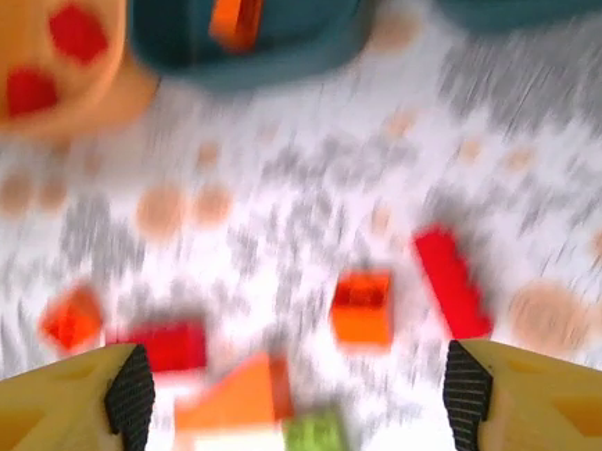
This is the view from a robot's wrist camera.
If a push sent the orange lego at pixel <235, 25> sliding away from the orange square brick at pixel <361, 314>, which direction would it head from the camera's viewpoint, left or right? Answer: left
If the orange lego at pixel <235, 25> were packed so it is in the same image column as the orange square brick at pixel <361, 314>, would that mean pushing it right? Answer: yes
